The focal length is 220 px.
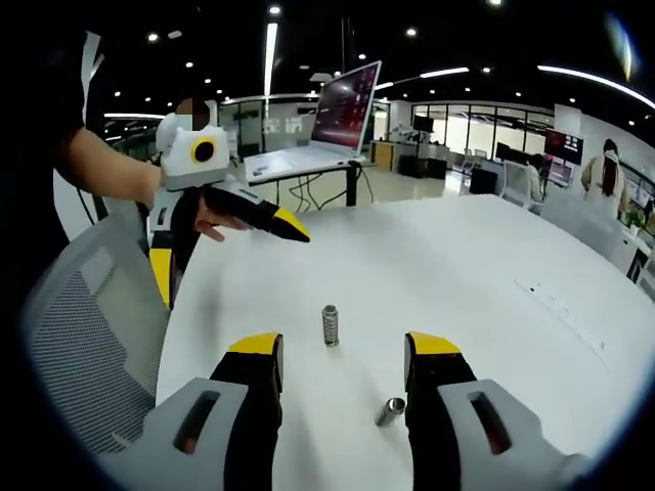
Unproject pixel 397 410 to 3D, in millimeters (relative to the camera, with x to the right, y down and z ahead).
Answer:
(43, 119, 114)

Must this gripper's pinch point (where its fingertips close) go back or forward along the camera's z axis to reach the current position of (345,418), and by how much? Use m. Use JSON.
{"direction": "forward", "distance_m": 0.022}

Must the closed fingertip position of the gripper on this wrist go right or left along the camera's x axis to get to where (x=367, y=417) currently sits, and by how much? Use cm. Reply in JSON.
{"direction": "right", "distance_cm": 2.4}

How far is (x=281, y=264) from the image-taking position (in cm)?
37.0

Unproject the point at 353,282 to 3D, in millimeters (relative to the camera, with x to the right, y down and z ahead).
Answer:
(26, 63, 327)

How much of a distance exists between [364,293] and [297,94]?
20.391 ft

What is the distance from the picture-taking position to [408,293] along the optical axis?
30.2 centimetres

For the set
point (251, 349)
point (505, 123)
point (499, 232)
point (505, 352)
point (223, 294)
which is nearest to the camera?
point (251, 349)

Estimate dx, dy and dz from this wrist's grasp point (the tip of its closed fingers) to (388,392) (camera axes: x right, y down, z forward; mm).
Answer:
(46, 86, 45)

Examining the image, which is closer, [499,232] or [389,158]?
[499,232]

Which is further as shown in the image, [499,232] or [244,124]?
[244,124]

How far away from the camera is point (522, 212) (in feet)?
2.18

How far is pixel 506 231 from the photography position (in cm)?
49.3

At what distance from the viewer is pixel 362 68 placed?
1.339 ft

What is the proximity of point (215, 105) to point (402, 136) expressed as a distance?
5.09 m

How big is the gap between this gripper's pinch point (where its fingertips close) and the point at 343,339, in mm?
120

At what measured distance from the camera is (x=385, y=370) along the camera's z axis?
0.19 m

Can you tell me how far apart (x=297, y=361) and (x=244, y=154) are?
5969mm

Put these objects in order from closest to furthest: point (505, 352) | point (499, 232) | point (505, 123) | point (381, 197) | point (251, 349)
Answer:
point (251, 349) → point (505, 352) → point (499, 232) → point (381, 197) → point (505, 123)

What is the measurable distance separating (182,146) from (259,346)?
19.6 centimetres

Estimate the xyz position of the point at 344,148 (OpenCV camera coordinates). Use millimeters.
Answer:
(19, -227, 500)

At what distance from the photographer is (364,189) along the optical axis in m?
3.75

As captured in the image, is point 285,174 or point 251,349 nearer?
point 251,349

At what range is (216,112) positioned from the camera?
4.40m

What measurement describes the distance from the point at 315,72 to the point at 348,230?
5.59 meters

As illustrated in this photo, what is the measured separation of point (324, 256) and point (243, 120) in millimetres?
6016

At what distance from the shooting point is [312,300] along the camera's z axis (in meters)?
0.29
